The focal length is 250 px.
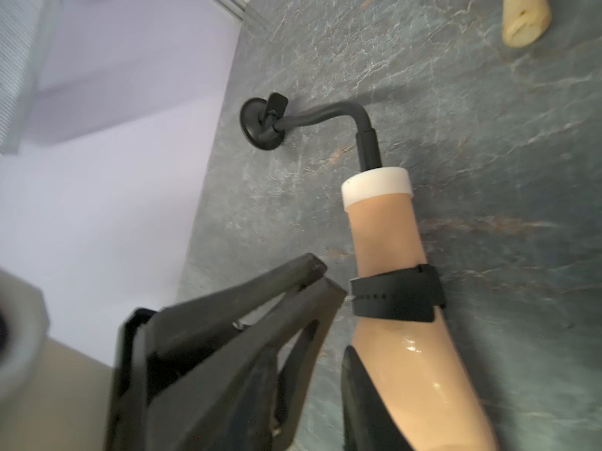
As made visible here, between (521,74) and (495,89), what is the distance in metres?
0.014

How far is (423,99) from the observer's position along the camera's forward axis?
203 mm

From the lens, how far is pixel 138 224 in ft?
1.780

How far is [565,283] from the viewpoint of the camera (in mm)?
127

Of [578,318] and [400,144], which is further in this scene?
[400,144]

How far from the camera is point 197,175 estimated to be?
598 millimetres

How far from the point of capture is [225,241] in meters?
0.442

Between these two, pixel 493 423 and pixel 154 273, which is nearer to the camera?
pixel 493 423

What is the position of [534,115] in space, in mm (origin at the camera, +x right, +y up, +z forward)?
(140, 62, 147)

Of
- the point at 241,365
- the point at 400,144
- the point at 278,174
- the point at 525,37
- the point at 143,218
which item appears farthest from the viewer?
the point at 143,218

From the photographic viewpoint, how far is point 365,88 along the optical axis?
25.4 centimetres

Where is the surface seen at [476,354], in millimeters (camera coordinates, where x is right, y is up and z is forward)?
(105, -72, 150)

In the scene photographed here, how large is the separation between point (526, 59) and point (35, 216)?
68.5 centimetres

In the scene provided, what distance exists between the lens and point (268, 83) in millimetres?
421

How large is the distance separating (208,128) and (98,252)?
13.14 inches

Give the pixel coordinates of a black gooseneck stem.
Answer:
(329, 106)

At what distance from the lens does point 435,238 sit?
0.587ft

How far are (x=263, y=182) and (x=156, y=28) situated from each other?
43.2cm
